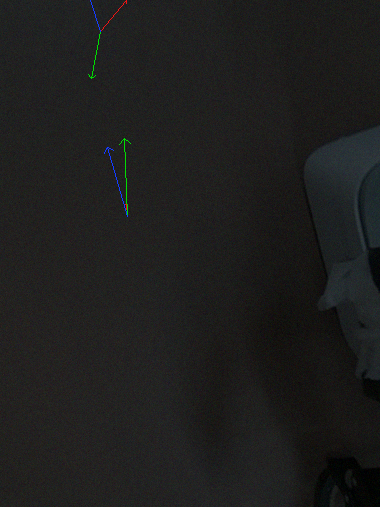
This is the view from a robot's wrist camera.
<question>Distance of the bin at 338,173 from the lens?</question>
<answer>25.1 cm</answer>
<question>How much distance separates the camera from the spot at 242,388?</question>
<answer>36.5 cm</answer>
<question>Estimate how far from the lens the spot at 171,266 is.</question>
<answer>34.2 cm</answer>
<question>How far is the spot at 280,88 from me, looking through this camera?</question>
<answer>31.9 cm</answer>
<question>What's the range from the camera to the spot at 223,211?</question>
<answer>33.5 cm</answer>
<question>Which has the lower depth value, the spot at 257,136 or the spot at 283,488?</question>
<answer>The spot at 257,136</answer>
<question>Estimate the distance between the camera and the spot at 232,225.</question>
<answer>33.7 cm</answer>
